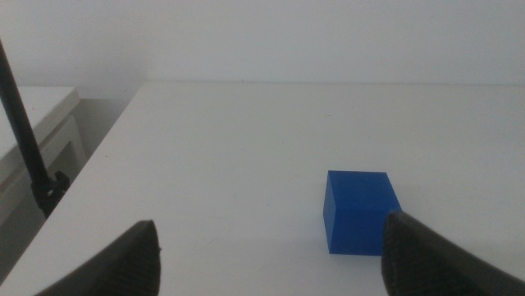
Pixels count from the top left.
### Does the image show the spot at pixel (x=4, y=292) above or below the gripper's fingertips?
below

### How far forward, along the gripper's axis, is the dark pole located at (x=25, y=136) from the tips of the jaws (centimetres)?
28.5

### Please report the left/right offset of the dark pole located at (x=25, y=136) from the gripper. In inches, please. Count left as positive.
+10.3

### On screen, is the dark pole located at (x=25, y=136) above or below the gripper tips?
above

